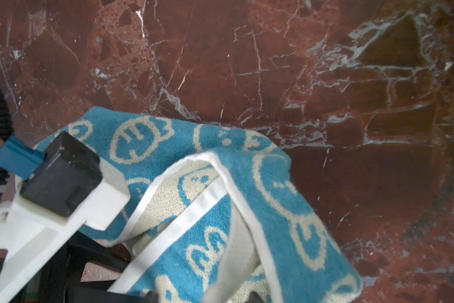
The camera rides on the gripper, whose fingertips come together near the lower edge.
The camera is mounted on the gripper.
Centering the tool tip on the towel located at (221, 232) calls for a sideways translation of 1.9 cm right.
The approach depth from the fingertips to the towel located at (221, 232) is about 7.7 cm.
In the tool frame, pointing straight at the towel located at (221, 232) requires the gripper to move down.
